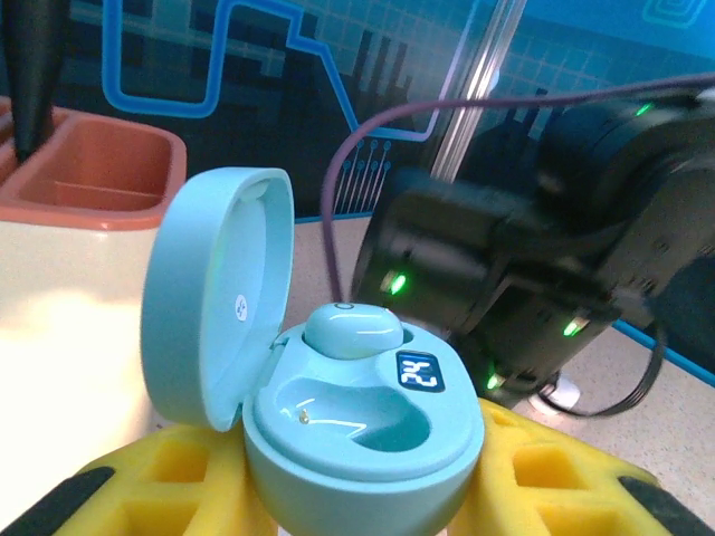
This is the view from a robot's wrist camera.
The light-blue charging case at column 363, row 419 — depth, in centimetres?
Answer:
7.0
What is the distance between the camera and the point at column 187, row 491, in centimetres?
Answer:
5.6
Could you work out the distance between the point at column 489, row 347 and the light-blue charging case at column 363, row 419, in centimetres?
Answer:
17.5
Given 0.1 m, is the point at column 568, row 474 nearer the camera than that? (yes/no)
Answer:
yes
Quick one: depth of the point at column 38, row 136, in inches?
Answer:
7.4
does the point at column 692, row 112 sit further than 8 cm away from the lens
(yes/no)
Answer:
yes
